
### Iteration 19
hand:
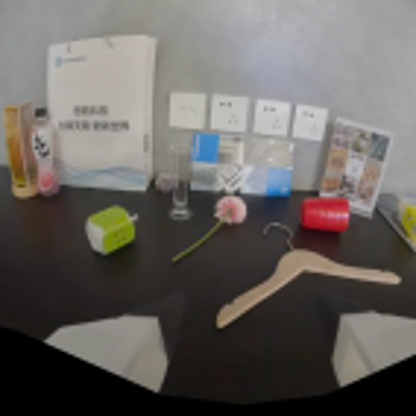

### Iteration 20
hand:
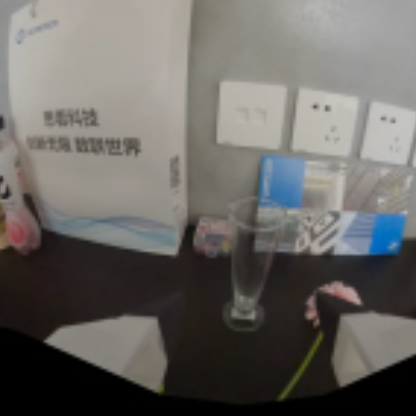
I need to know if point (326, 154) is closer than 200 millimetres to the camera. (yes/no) no
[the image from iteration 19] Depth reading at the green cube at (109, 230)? Roughly 372 millimetres.
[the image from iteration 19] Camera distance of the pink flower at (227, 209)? It's roughly 502 millimetres from the lens.
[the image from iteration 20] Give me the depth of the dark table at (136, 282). Maybe 310 millimetres.
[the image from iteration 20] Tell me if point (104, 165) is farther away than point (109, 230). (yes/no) no
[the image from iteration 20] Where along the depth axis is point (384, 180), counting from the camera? It's about 312 millimetres away.
